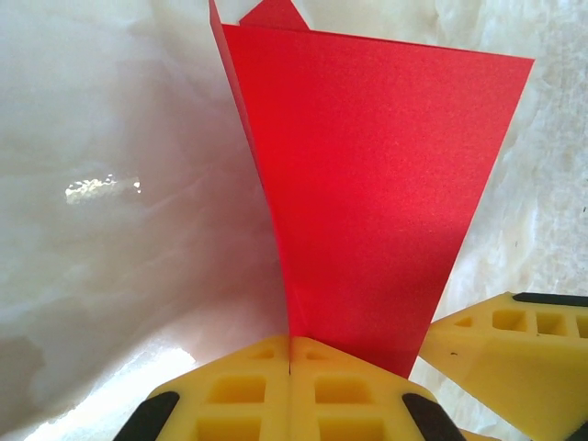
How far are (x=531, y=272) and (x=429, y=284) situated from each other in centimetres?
25.9

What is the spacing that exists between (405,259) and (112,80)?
0.281 feet

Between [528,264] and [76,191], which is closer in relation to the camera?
[76,191]

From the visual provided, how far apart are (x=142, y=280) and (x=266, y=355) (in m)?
0.042

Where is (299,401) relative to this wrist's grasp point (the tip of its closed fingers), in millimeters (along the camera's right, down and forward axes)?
(1, -4, -33)

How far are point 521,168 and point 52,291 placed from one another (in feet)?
0.947

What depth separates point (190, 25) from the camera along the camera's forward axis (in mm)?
100

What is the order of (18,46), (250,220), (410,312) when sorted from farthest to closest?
(250,220) > (410,312) > (18,46)

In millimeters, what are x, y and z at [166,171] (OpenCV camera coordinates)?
(-34, -14, 100)

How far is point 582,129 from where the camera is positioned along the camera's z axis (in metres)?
0.342

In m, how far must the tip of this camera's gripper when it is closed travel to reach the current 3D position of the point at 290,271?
0.022

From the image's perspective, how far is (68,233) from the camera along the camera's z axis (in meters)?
0.087

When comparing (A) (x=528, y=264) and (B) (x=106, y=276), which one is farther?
(A) (x=528, y=264)

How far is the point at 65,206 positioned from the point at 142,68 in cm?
4.0

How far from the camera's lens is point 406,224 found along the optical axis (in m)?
0.086

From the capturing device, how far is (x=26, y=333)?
83mm

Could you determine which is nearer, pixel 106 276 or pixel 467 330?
pixel 106 276

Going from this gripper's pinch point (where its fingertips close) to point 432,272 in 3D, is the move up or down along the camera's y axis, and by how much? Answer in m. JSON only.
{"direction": "up", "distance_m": 0.022}

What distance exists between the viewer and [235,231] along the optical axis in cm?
11.6

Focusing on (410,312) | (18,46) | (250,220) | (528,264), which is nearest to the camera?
(18,46)

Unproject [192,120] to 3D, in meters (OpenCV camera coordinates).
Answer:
(-0.027, -0.029, 0.103)

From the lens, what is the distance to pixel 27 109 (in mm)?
79

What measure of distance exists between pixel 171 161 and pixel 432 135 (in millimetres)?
68

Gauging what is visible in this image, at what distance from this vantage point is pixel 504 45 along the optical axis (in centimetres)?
22.3

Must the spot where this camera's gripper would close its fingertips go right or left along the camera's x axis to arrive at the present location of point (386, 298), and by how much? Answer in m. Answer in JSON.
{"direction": "right", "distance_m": 0.025}

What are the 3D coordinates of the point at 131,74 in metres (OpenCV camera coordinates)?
(-0.040, -0.038, 0.092)

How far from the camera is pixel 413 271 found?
0.092m
